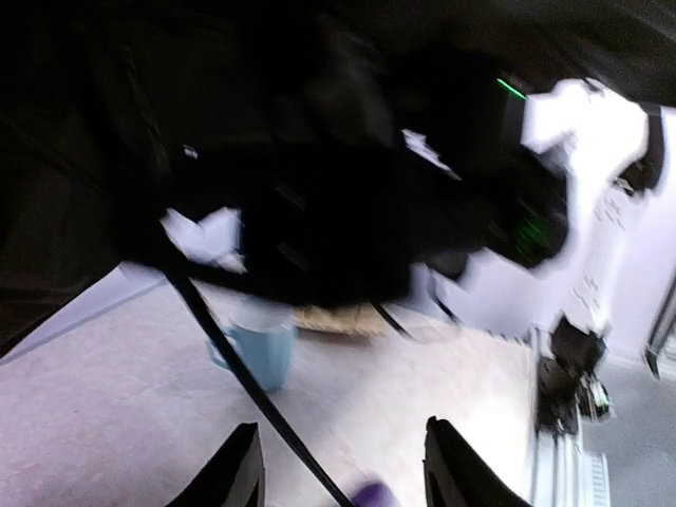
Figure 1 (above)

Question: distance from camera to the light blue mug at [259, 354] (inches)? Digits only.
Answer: 17.3

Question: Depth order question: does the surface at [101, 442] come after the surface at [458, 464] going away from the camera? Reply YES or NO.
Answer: YES

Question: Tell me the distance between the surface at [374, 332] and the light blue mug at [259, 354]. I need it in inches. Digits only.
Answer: 9.1

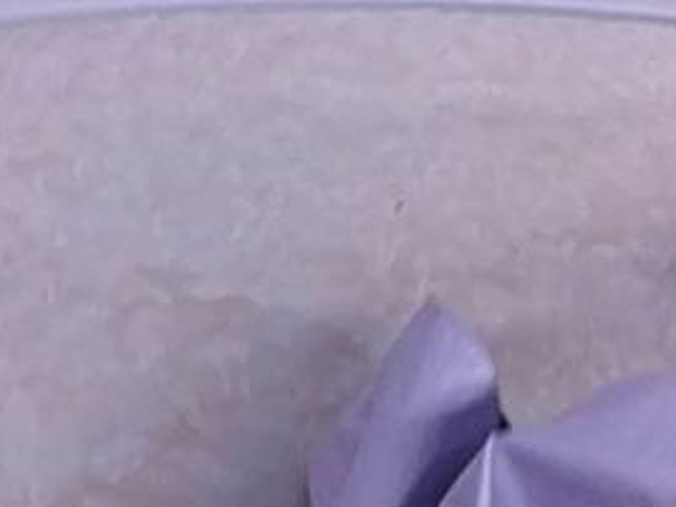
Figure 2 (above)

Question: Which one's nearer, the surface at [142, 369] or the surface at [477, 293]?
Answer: surface at [142, 369]

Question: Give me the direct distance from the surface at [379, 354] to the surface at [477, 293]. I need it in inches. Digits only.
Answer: 2.4

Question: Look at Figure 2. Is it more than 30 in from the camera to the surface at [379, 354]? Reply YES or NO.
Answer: NO

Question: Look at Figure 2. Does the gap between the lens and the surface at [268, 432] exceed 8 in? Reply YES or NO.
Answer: YES

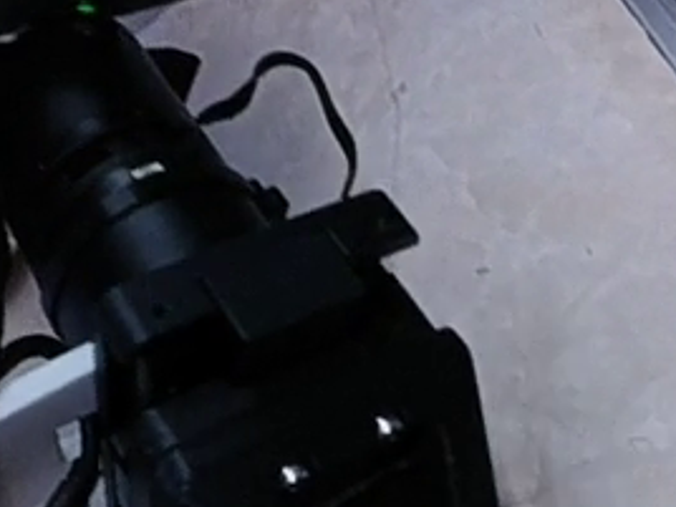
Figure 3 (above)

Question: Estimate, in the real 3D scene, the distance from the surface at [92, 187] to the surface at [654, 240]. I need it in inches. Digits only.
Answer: 6.0

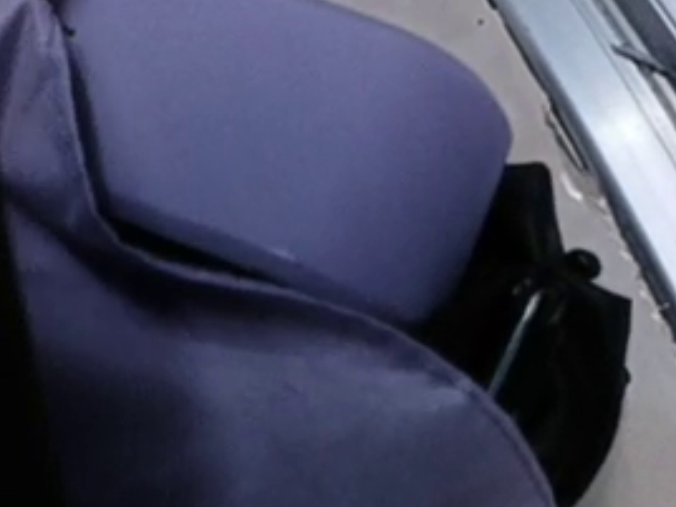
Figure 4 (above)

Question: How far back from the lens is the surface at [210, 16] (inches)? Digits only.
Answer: 2.7

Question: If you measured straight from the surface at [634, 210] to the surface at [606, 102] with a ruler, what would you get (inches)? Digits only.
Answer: 0.6

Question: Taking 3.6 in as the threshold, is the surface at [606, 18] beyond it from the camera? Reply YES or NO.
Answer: YES

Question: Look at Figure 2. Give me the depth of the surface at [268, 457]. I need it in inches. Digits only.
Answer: 11.7

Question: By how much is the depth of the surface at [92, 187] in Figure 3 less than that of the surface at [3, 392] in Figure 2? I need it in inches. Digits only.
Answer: 3.8

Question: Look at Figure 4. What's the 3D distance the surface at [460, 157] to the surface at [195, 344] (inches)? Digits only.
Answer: 1.0

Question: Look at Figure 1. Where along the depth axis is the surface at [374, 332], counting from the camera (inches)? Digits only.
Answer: 24.0

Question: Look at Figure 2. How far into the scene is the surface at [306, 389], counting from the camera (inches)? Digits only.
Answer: 12.7

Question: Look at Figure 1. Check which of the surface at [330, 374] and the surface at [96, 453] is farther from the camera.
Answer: surface at [330, 374]

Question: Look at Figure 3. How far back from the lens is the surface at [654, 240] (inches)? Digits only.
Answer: 9.6

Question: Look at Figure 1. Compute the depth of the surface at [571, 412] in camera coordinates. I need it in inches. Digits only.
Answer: 17.6

